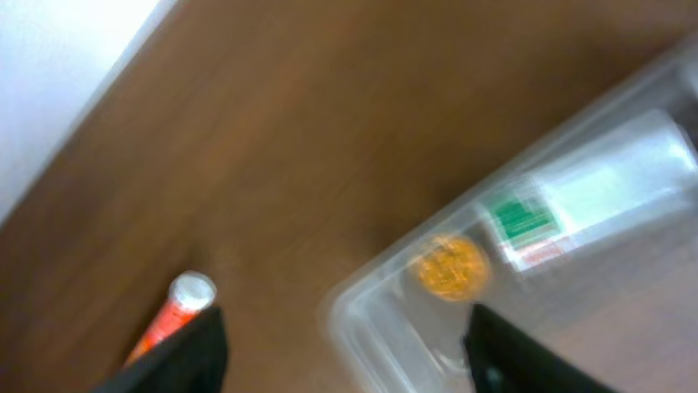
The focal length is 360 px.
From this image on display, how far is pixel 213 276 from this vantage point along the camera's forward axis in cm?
32.4

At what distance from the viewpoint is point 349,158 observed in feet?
0.95

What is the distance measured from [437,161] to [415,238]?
62 mm

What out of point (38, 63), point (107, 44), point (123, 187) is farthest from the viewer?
point (123, 187)

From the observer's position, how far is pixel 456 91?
0.882ft

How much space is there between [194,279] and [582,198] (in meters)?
0.32

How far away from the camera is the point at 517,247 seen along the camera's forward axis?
0.759 feet

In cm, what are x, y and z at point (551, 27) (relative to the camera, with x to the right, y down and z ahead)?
(14.5, -12.0, 25.2)

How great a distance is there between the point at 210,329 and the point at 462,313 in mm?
233

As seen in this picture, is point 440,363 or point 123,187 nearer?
point 440,363

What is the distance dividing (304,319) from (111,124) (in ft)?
0.86

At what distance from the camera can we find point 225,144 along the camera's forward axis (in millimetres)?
316

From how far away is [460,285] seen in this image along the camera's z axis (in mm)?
220

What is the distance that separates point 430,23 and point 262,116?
155mm

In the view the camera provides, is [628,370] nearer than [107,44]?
Yes

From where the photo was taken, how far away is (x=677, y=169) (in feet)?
0.69

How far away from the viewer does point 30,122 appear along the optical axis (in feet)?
1.04

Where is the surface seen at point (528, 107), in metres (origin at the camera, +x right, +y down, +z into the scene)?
(0.131, -0.065, 0.258)

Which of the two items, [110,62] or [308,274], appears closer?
[308,274]

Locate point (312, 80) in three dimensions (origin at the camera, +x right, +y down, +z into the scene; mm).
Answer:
(-30, -96, 295)

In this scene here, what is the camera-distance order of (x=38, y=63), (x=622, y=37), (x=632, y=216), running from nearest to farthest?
(x=632, y=216)
(x=622, y=37)
(x=38, y=63)

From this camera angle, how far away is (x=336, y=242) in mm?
296

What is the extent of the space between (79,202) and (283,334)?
9.74 inches
